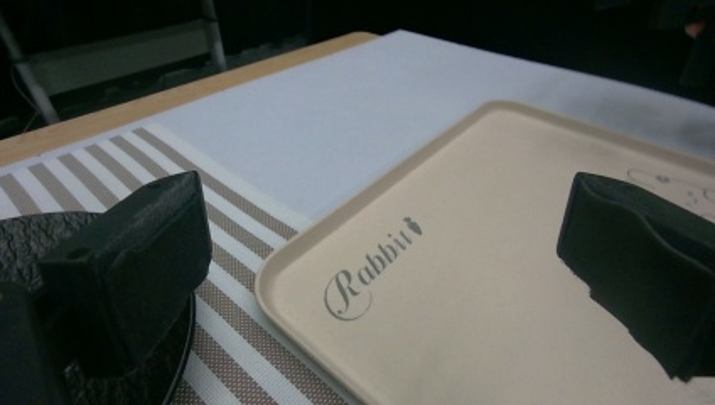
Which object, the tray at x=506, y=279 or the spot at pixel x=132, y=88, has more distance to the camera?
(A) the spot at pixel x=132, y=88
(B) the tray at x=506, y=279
(A) the spot at pixel x=132, y=88
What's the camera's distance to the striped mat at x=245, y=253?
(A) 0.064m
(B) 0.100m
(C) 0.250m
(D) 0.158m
(C) 0.250m
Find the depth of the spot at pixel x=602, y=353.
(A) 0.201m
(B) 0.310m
(A) 0.201m
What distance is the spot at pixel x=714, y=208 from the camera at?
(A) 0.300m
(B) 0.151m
(A) 0.300m
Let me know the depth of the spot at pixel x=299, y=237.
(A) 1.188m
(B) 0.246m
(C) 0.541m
(B) 0.246m
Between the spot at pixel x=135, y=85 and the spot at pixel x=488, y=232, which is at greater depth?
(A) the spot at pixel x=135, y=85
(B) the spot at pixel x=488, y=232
(A) the spot at pixel x=135, y=85
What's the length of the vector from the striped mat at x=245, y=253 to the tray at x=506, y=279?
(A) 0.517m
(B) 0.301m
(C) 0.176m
(C) 0.176m
